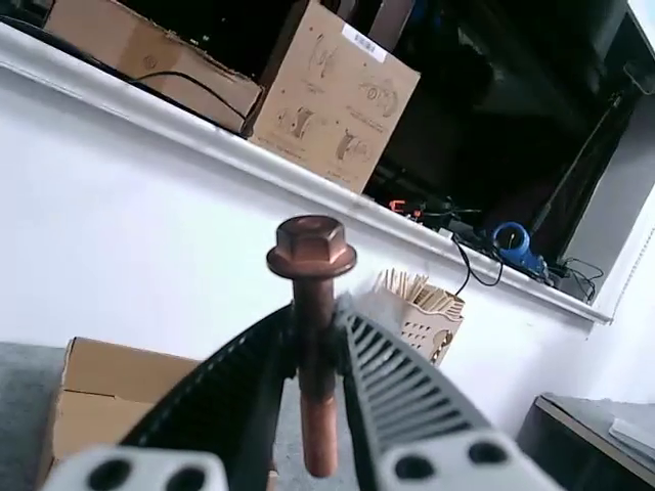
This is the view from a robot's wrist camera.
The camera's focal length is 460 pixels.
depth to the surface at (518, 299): 31.2in
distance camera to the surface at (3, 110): 14.7in
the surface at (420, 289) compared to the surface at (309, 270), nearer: The surface at (309, 270)
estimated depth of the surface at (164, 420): 3.2in
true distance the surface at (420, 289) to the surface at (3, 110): 20.0in
